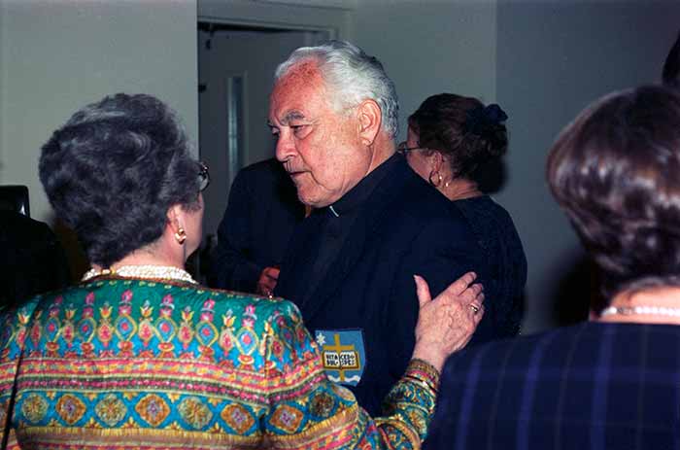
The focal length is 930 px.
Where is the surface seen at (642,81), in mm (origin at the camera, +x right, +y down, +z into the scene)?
(1595, -758, 4898)

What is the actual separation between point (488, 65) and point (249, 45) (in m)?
1.50

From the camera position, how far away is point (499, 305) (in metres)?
2.94

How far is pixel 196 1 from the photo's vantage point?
4.32 metres

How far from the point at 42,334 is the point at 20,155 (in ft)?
8.29

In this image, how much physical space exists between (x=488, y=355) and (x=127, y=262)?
625mm

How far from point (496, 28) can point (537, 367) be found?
3.27 meters

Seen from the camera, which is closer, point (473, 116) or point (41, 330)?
point (41, 330)

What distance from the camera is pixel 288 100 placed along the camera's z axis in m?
2.20

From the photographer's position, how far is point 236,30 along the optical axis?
522 centimetres

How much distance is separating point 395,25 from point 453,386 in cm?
360

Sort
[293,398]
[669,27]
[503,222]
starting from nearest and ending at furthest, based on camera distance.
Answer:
1. [293,398]
2. [503,222]
3. [669,27]

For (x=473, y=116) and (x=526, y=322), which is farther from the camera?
(x=526, y=322)

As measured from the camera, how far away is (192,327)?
4.72ft

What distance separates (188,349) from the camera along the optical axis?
1438 mm

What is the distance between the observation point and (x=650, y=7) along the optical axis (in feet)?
16.0

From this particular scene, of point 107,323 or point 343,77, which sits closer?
point 107,323

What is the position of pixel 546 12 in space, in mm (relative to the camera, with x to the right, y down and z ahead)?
(991, -1021, 4461)

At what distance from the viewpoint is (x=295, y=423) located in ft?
4.82

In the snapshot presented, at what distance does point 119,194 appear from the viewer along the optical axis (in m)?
1.50

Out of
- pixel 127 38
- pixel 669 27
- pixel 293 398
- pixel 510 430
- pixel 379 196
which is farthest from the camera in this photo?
pixel 669 27

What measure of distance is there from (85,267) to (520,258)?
1980 millimetres

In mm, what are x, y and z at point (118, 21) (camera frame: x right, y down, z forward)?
(-971, -888, 4066)
